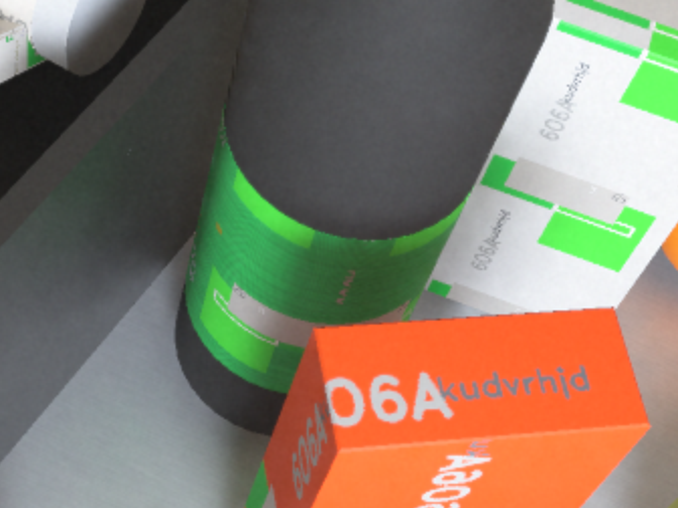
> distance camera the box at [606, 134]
576 millimetres.
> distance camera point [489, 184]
619 millimetres.
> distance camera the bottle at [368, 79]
446 millimetres.
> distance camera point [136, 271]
632 millimetres.
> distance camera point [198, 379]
637 millimetres.
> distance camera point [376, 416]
444 millimetres.
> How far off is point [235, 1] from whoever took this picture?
541 millimetres.
